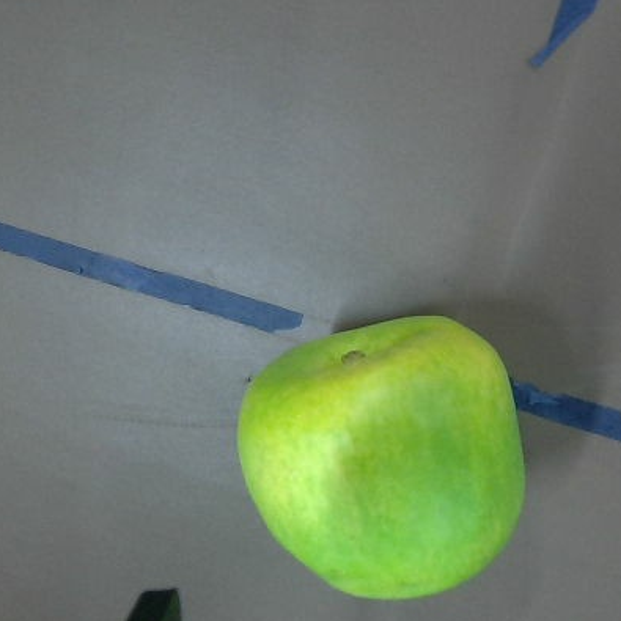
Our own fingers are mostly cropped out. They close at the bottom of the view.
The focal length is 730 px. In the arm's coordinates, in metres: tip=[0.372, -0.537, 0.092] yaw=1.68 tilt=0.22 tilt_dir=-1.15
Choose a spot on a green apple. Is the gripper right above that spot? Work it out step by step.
Green apple: at (382, 461)
Spot straight below the gripper: (414, 548)
Error right in the image ≈ -0.008 m
Error up in the image ≈ 0.023 m
Image right, in the arm's axes = (cos(yaw), sin(yaw)) = (cos(1.68), sin(1.68)) = (-0.109, 0.994)
Image up, in the arm's axes = (-sin(yaw), cos(yaw)) = (-0.994, -0.109)
Move = error right · image right + error up · image up = -0.008 · (-0.109, 0.994) + 0.023 · (-0.994, -0.109) = (-0.022, -0.010) m
New position = tip + move = (0.372, -0.537) + (-0.022, -0.010) = (0.350, -0.547) m
Distance to move = √((-0.022)² + (-0.010)²) = 0.024 m
Lined up (within 0.02 m)? 0.024 ≥ 0.02, so no
